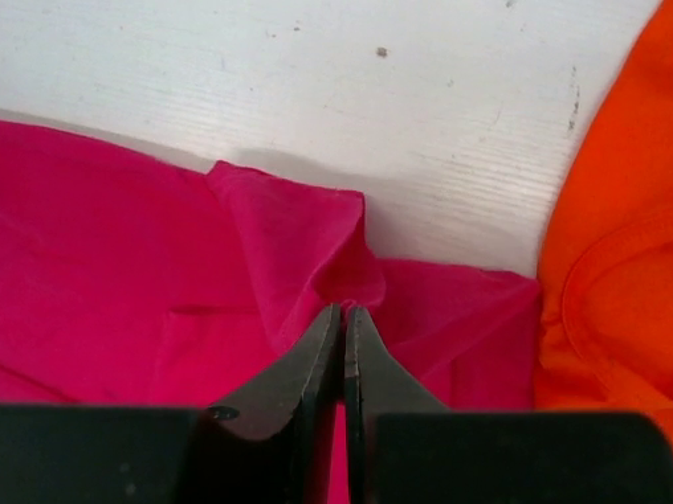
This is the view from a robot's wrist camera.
Input: What's the camera's distance to the point at column 633, row 140? I need it in m. Return JSON.
Output: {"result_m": 0.24}
Input: I'd like the distance from the camera to the point at column 355, row 0. I need it in m. Return JSON.
Output: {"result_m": 0.30}
Input: camera distance: the point at column 334, row 192 less than the red cloth seen at column 274, row 254? Return JSON.
Output: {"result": false}
Input: Estimate the distance that separates the red cloth seen at column 274, row 254 and the point at column 187, row 396. I need it in m. Return JSON.
Output: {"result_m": 0.14}
Input: How far away from the viewer does the point at column 590, row 398 sit? I need it in m. Return JSON.
Output: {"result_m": 0.24}
